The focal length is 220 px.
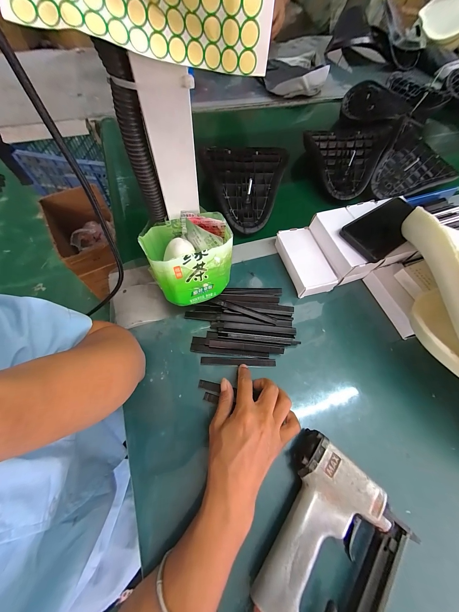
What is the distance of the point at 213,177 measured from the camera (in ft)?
1.436

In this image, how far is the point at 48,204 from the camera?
39.26 inches

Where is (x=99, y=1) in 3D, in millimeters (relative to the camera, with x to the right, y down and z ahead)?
(-72, -168, 121)

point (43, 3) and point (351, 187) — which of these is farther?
point (351, 187)

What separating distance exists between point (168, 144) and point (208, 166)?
0.935 feet

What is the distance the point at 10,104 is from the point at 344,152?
104.3cm

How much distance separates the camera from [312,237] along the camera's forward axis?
40.6 cm

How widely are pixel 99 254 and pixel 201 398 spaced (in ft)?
2.785

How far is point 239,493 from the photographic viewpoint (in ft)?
0.671

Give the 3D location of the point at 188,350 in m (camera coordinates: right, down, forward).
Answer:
(-0.062, 0.067, 0.327)

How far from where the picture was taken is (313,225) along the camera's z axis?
401mm

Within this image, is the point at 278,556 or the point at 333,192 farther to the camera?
the point at 333,192

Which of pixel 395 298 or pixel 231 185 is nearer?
pixel 395 298

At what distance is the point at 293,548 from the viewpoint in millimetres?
215

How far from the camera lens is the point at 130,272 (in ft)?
1.261

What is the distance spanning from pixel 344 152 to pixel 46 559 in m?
0.835

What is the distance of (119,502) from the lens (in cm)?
36.1

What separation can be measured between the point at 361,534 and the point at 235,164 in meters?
0.622

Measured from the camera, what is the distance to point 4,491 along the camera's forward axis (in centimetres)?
17.0

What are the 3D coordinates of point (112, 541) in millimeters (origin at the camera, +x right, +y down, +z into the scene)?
(-184, 371, 343)

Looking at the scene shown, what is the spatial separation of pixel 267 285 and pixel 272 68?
0.980 metres

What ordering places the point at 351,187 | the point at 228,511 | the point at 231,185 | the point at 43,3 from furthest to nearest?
1. the point at 351,187
2. the point at 231,185
3. the point at 228,511
4. the point at 43,3

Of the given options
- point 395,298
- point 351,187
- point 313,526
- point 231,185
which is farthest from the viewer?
point 351,187
